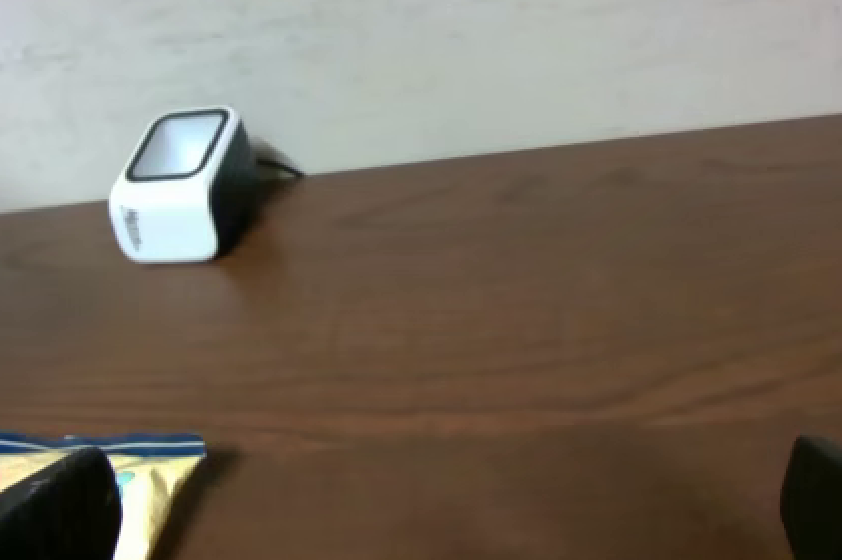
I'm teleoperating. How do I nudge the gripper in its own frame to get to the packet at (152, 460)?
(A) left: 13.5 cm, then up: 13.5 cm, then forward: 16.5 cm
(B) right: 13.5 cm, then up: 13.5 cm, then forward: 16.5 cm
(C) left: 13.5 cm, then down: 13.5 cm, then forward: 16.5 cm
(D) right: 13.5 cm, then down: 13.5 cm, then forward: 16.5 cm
C
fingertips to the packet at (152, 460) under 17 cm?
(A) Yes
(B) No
B
